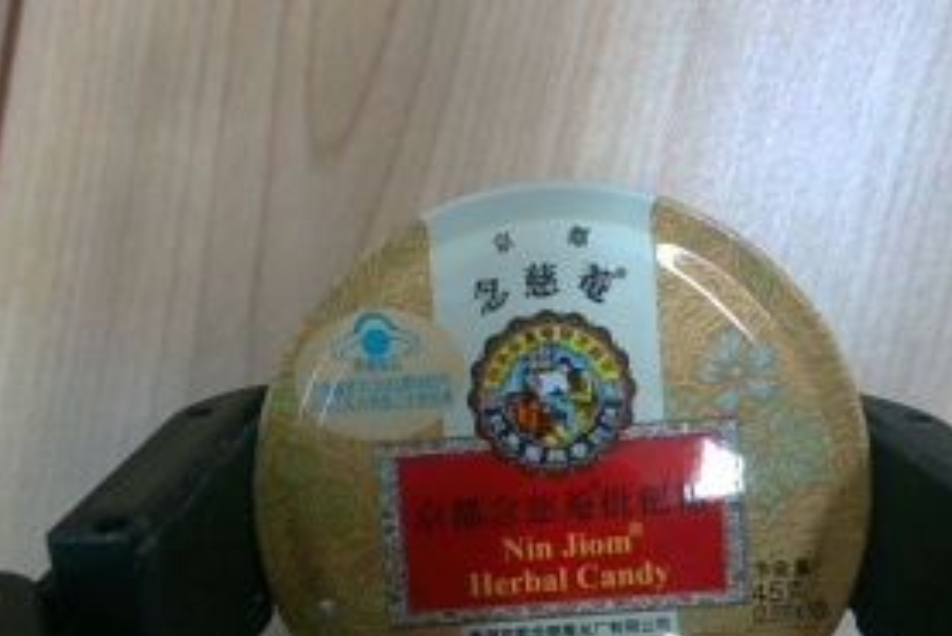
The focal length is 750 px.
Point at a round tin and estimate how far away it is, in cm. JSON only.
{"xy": [561, 476], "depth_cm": 8.0}
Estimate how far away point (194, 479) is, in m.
0.075
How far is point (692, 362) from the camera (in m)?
0.078
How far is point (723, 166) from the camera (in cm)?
10.3
